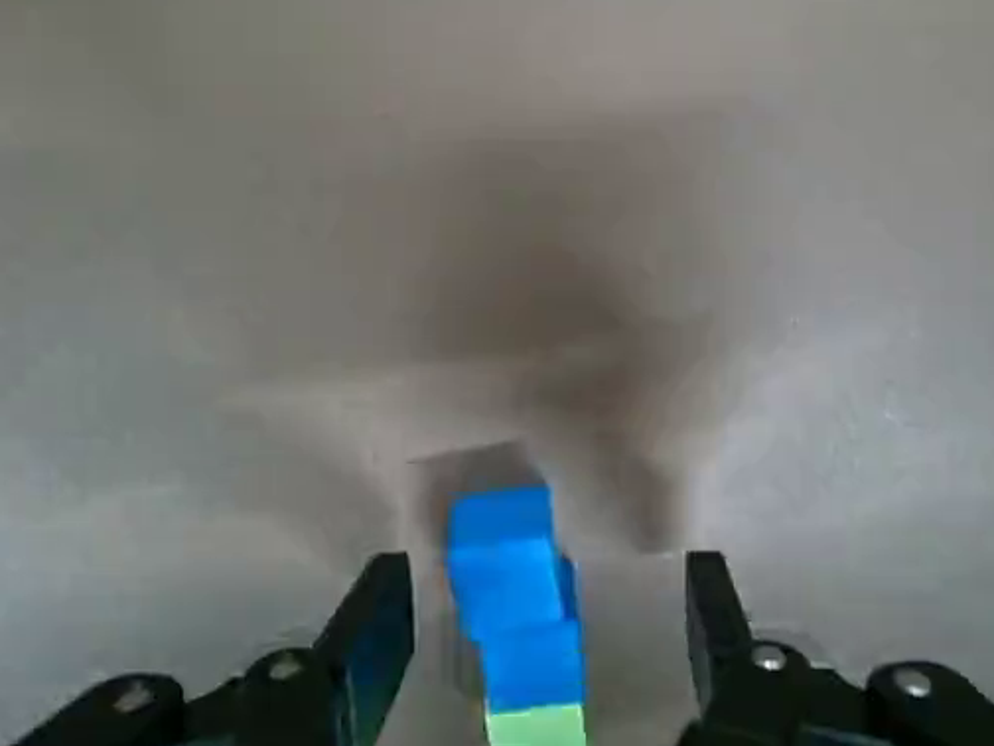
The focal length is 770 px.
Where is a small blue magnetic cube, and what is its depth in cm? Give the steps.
Location: (503, 553)
Opposite edges: (492, 491), (513, 628)
Apparent size = √((513 - 492)² + (628 - 491)²) = 139 px
True size ≈ 2.5 cm
Distance = focal length × true size / apparent size = 770 × 2.5 / 139 = 13.8 cm
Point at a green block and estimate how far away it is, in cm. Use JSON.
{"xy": [539, 745], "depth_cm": 14.4}
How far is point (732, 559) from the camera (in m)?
0.165
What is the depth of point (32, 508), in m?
0.148
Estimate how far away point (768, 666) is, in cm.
10.2
